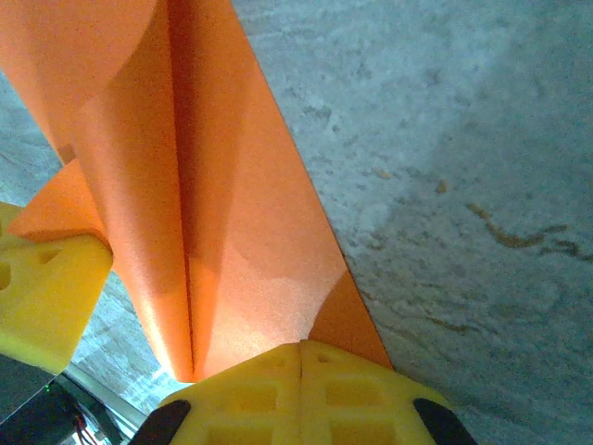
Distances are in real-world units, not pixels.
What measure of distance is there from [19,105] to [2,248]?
6.4cm

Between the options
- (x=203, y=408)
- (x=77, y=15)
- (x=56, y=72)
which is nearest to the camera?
(x=203, y=408)

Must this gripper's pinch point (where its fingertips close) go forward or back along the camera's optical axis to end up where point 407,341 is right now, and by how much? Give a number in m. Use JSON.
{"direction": "back", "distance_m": 0.022}

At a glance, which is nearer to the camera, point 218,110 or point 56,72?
point 218,110

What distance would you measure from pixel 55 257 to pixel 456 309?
4.16 inches

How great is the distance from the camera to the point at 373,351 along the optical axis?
78mm

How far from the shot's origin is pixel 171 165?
0.271 ft

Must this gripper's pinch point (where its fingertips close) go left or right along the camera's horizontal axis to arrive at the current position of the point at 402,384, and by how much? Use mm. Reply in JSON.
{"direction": "right", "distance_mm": 19}

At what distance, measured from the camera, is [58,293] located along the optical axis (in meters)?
0.101

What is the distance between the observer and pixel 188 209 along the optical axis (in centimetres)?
9.4

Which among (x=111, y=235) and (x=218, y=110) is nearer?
(x=218, y=110)

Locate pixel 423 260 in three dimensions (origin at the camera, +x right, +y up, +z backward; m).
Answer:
(0.021, -0.006, -0.061)

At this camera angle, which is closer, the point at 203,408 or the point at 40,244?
the point at 203,408

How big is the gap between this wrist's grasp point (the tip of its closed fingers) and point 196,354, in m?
0.060

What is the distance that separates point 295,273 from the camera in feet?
0.265

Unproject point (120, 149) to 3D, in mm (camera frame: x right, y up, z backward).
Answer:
(-36, 15, -73)

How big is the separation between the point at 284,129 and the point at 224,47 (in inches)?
0.71

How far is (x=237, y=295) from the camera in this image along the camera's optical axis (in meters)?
0.099

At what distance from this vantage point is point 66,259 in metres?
0.104

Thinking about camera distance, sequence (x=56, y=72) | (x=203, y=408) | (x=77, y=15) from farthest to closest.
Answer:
(x=56, y=72) > (x=77, y=15) > (x=203, y=408)

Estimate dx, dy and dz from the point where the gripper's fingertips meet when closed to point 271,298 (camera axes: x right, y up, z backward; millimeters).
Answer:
(-8, 16, 3)

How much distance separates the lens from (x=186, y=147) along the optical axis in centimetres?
8.3

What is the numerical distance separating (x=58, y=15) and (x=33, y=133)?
0.227 feet

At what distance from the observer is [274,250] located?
81 millimetres

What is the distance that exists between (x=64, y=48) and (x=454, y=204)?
10.3 cm

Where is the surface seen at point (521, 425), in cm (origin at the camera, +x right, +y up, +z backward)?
(4.0, -3.7, -6.4)
